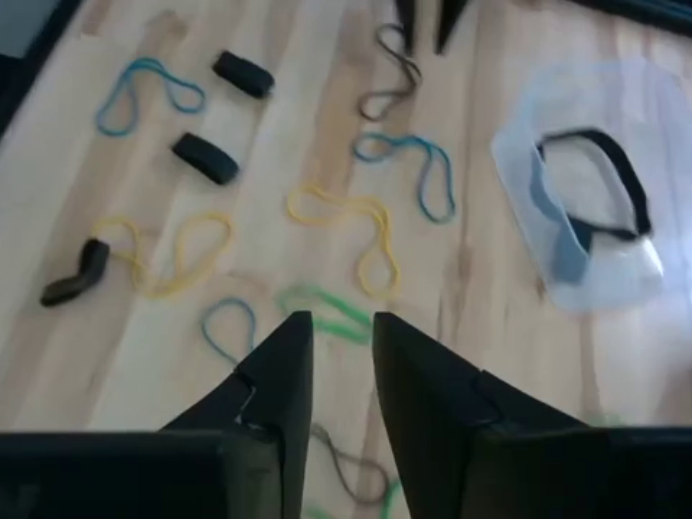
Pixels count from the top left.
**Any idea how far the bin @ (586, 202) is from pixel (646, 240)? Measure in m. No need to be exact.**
0.06 metres

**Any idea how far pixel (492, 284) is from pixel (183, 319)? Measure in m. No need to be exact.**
0.24 metres

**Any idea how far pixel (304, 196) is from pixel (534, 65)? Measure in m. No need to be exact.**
0.30 metres

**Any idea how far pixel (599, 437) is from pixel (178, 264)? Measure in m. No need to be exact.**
0.33 metres

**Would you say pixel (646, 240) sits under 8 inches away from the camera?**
no

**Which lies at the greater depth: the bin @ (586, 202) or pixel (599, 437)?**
The bin @ (586, 202), by depth.

